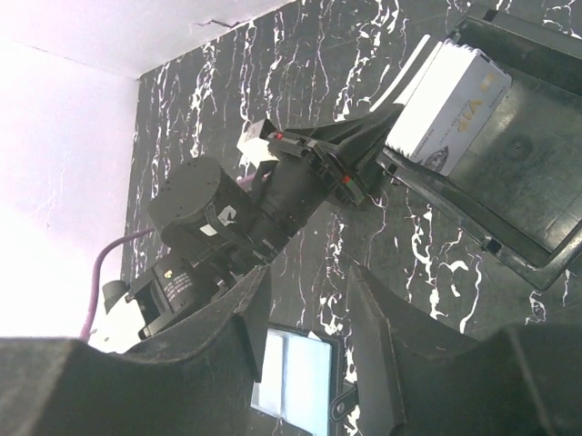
- the spot at pixel <294, 100> distance from viewpoint: 48.1 centimetres
- the spot at pixel <236, 311> range from camera: 9.6 centimetres
- depth to the spot at pixel <25, 220>: 76.3 centimetres
- shallower of the spot at pixel <296, 44> and the spot at pixel <319, 301>: The spot at pixel <319, 301>
- line length the spot at pixel <423, 341> to the spot at pixel <433, 141>: 25.1 centimetres
- depth of the spot at pixel <423, 341>: 7.2 centimetres
